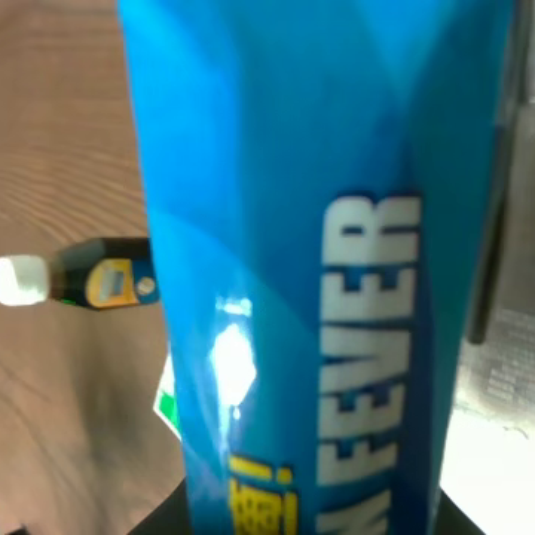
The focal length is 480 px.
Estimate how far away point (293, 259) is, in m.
0.046
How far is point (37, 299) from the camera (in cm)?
29.6
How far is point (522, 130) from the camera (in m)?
0.200
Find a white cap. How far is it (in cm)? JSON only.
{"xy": [21, 272], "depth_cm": 28.7}
